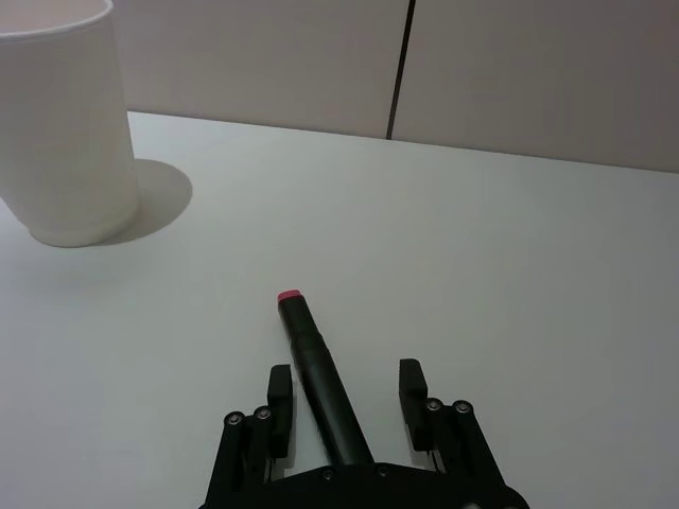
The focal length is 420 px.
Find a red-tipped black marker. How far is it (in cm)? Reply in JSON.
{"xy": [343, 437], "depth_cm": 15.2}
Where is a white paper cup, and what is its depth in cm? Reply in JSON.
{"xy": [67, 174], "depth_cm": 21.5}
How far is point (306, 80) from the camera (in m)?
0.342
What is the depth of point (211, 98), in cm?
36.0
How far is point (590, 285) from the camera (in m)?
0.249
